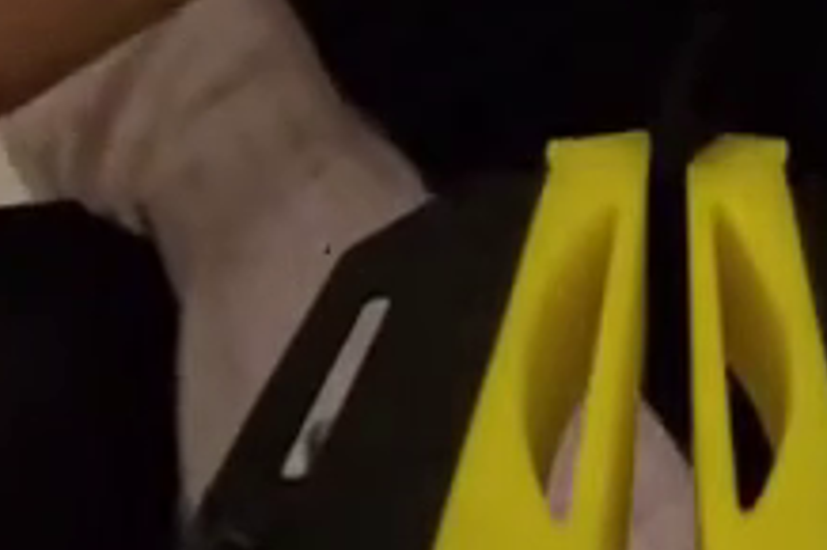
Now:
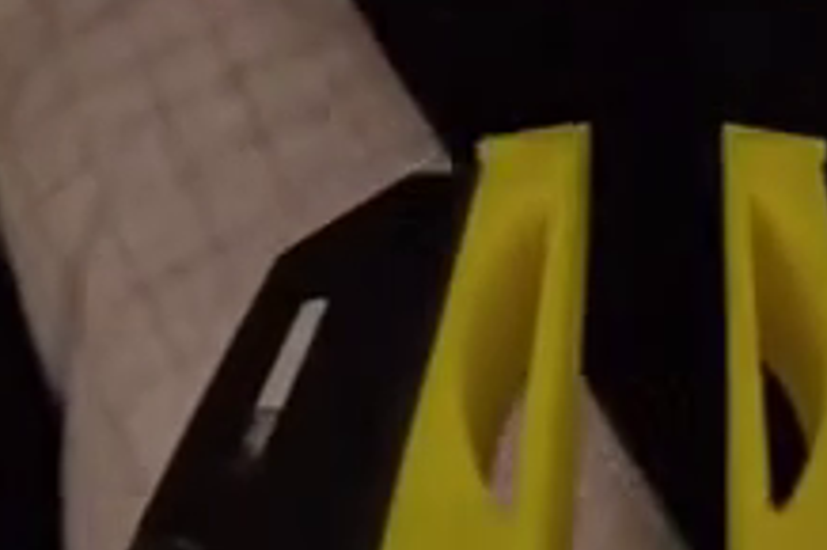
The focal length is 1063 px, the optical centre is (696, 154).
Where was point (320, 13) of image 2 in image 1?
[333, 72]
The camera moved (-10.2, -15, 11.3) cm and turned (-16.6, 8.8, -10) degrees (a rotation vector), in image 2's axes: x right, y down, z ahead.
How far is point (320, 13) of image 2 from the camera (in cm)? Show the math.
Same point in image 1: (333, 72)
Lens distortion: too large to triangulate
Depth ≈ 26.5 cm
